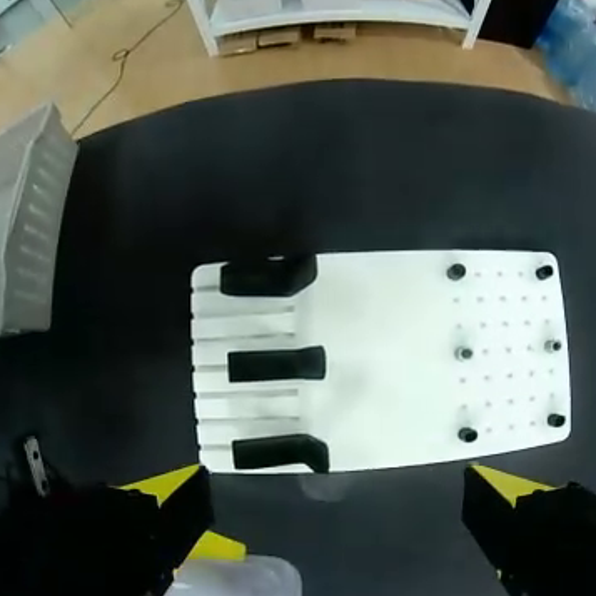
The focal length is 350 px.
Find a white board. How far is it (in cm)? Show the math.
Pixel: (393, 404)
Edge pixels: (373, 253), (386, 466)
Apparent size = sqrt((386 - 373)^2 + (466 - 253)^2) = 213 px
True size: about 15.6 cm
Distance = focal length * true size / apparent size = 350 * 15.6 / 213 = 25.6 cm
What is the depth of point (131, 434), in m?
0.244
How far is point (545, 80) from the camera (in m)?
1.113
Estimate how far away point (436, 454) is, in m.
0.247
